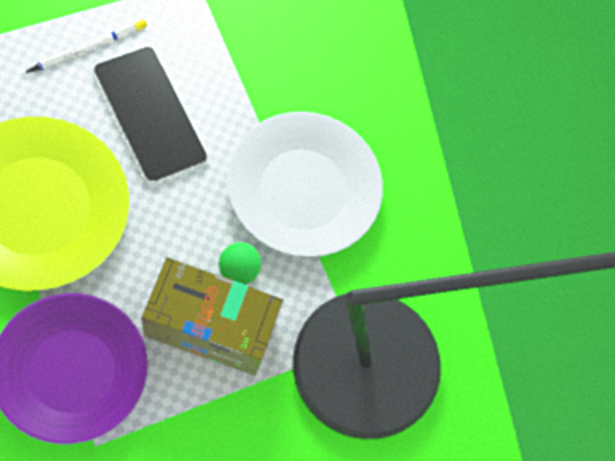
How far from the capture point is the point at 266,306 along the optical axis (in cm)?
85.5

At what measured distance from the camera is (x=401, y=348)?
91.5cm

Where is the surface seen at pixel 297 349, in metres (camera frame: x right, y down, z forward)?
(-0.010, 0.117, 0.903)

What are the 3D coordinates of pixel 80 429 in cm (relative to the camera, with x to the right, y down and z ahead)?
(-20.9, 18.4, 84.9)

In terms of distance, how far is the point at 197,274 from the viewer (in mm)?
857

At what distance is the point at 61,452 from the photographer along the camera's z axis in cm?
85.5

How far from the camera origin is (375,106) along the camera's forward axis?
3.375 feet

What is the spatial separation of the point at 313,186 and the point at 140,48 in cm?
23.7

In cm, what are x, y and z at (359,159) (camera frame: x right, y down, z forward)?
(5.5, -7.5, 98.5)

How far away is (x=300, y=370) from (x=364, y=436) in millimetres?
88

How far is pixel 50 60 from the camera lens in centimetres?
98.4

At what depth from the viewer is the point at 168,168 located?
3.150 ft

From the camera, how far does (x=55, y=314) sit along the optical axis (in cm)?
88.6

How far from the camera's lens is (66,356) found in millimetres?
883
